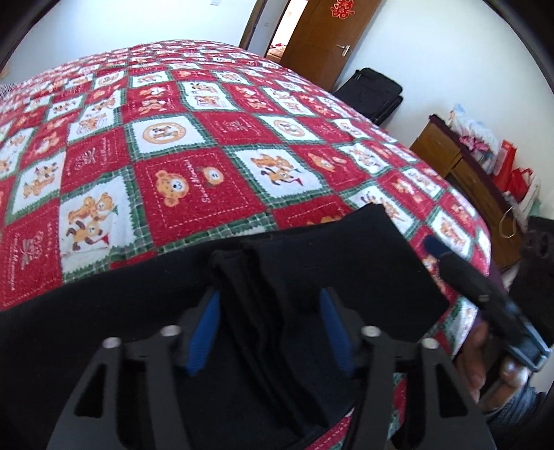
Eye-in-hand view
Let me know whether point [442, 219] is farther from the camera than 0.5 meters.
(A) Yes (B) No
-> B
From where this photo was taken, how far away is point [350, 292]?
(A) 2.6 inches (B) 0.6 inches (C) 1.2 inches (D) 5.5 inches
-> D
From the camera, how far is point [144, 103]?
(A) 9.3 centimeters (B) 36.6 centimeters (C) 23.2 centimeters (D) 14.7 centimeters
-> C
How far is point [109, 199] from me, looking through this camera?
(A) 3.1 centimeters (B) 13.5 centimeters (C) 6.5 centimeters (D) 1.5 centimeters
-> B
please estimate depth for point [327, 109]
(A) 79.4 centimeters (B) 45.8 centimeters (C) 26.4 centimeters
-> B
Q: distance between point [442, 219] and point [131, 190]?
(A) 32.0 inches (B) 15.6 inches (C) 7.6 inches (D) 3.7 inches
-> B
